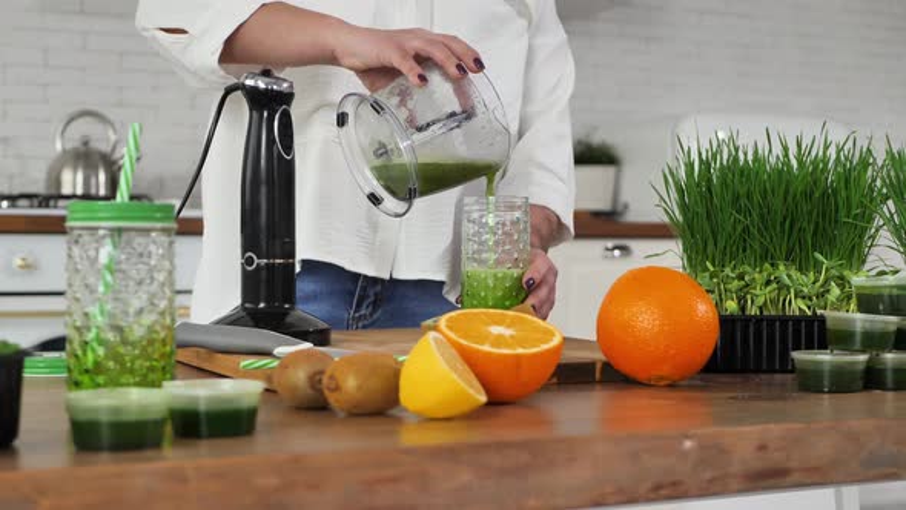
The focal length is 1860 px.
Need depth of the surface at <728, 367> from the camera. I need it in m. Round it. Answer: 1.6 m
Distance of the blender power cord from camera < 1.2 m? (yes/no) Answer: no
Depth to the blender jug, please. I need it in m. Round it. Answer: 1.7 m
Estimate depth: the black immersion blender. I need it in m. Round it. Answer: 1.7 m
